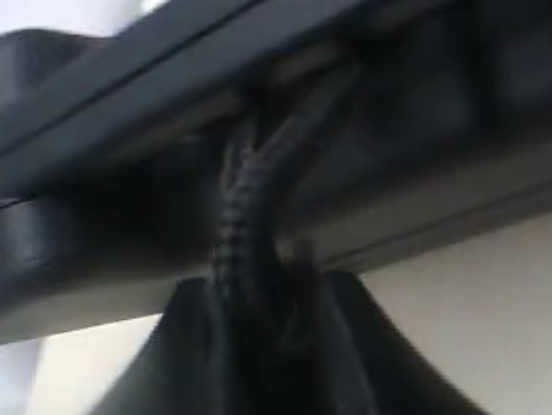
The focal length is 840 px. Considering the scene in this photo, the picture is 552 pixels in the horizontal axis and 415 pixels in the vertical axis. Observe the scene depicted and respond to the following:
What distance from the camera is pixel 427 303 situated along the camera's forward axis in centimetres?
33.6

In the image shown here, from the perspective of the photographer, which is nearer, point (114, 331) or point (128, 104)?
point (128, 104)

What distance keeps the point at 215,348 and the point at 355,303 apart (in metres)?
0.019

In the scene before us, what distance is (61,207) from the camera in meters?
0.163

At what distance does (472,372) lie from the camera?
1.034 feet

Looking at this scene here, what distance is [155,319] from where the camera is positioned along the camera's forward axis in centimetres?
45.0

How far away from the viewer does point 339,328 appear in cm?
9.8

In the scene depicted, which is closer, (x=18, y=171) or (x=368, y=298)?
(x=368, y=298)

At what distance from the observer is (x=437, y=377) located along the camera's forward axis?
0.283 feet

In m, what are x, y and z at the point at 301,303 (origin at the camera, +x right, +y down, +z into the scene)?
(0.003, 0.013, 0.113)

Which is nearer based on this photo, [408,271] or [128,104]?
[128,104]

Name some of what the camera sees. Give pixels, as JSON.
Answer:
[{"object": "braided cord", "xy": [257, 210]}]

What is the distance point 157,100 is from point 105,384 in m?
0.356

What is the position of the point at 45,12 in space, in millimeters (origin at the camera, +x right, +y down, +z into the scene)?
(-142, -119, 513)

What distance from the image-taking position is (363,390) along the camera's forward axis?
85mm

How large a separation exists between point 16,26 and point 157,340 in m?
0.444

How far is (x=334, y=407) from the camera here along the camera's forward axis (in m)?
0.095

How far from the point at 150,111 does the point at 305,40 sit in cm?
3.3
